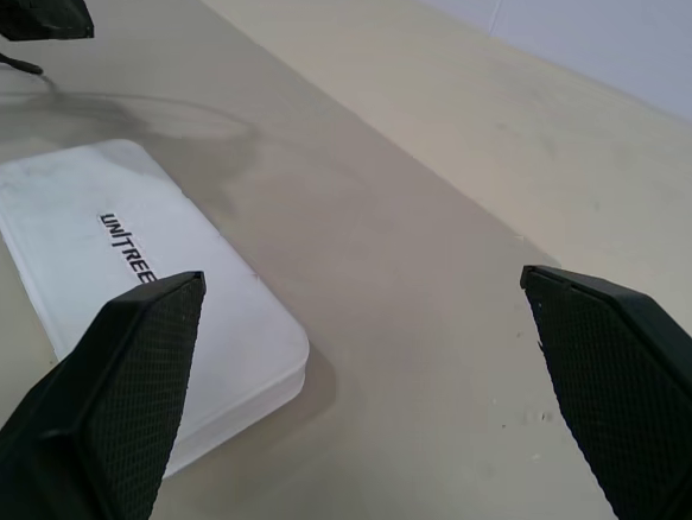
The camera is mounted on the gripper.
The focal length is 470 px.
farther from viewpoint the point at column 176, row 255 vs the point at column 96, row 347: The point at column 176, row 255.
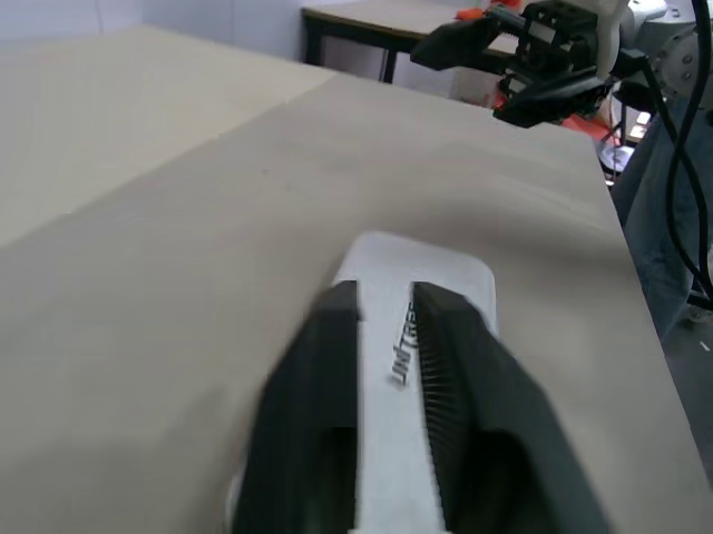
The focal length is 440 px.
farther from viewpoint the point at column 588, row 217 vs the point at column 644, row 329: The point at column 588, row 217.
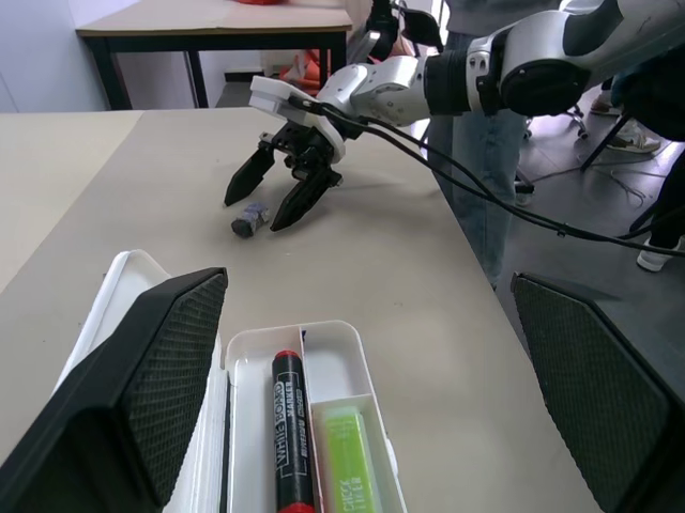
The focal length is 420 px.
farther from viewpoint the point at column 71, row 307 vs the point at column 353, row 201: The point at column 353, row 201.
